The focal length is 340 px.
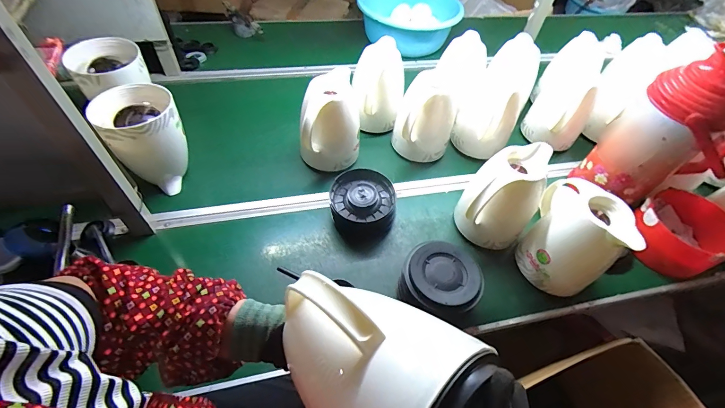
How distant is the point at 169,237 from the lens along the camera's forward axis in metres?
0.645

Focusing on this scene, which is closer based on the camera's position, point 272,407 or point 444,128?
point 272,407

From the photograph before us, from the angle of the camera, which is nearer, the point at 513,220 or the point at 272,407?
the point at 272,407

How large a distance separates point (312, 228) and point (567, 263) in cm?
47.9

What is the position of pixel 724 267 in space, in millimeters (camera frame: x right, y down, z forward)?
(828, 145, 779)

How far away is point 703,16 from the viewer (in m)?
1.469

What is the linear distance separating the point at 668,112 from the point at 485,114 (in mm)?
413

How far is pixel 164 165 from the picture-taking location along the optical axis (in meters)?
0.649

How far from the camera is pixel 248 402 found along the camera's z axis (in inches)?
18.36

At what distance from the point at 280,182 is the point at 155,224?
249 millimetres

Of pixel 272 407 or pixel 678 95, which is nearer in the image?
pixel 272 407

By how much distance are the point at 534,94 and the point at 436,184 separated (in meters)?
0.434

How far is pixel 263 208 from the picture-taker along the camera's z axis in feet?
2.312

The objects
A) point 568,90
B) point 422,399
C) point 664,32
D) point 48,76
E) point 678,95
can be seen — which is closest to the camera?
point 422,399

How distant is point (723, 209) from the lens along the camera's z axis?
2.373 ft

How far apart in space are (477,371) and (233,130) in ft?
2.284

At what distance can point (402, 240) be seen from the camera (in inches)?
27.74

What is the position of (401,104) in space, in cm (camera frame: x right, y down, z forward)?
(9.2, -23.5, 80.8)

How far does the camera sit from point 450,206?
2.526ft

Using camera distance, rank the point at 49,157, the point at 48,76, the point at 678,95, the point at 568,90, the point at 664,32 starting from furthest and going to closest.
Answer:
the point at 664,32 > the point at 568,90 > the point at 678,95 > the point at 49,157 > the point at 48,76

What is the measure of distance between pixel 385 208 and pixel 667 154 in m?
0.560

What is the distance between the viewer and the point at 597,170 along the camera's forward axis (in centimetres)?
77.1

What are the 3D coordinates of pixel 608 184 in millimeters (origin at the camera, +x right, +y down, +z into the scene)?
(543, -42, 754)
